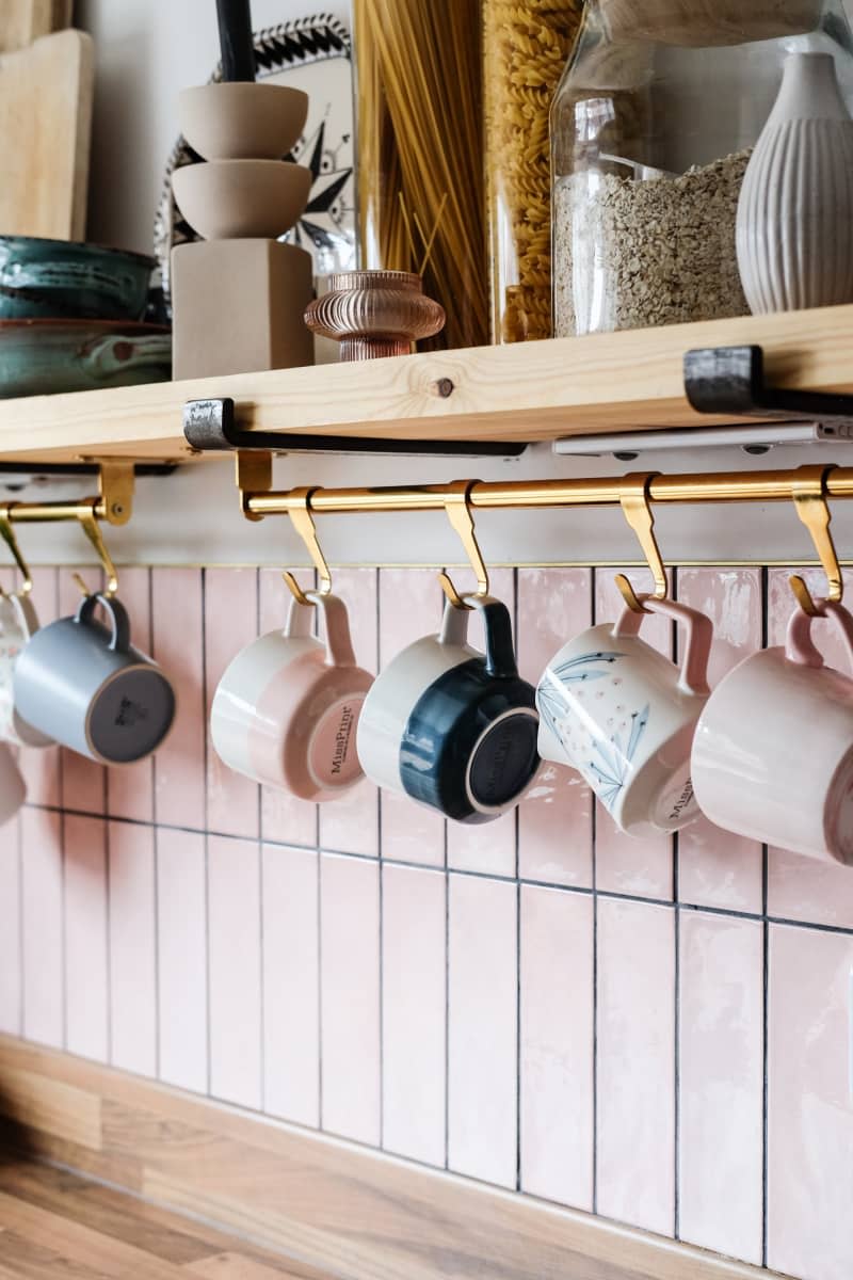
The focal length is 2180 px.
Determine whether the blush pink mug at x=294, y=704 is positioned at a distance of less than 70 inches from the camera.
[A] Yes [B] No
A
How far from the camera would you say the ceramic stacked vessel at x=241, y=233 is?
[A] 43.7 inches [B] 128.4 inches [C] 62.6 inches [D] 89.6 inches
A
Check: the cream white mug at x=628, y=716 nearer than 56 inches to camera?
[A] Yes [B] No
A
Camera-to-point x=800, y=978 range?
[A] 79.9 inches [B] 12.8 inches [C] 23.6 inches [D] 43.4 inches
D
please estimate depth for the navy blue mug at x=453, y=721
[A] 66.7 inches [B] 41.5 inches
B
